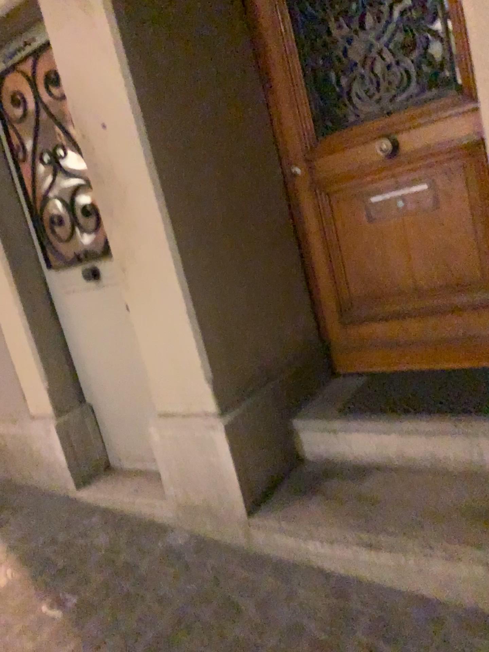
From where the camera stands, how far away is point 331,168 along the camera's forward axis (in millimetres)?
2203

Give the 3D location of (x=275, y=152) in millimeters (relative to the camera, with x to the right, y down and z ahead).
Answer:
(132, -691, 2271)

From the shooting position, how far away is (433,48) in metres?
1.89

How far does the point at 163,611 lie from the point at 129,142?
1.44 m

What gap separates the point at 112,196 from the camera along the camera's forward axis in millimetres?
1785

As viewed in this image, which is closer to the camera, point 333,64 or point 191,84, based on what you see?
point 191,84

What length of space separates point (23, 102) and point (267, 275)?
3.82ft

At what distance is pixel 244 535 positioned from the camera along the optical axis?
1850mm

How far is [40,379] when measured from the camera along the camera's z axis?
2.32 m

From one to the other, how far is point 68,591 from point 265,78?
6.72 feet

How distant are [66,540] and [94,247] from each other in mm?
1152

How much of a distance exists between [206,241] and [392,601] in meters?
1.22

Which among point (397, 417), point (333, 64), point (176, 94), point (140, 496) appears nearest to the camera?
point (176, 94)

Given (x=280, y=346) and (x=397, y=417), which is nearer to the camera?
(x=397, y=417)

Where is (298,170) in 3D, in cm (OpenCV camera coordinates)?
(23, -62, 227)

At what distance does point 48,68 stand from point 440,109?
1418mm

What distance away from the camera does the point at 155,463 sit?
2.15 m

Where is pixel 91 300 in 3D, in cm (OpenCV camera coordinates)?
(-62, -7, 223)

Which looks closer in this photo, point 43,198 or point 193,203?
point 193,203

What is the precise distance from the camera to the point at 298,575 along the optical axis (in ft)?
5.63

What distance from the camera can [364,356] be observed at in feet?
7.66

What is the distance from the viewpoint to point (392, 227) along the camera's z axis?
83.6 inches

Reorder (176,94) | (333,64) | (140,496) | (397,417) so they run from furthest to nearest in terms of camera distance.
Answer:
(140,496) > (333,64) > (397,417) > (176,94)
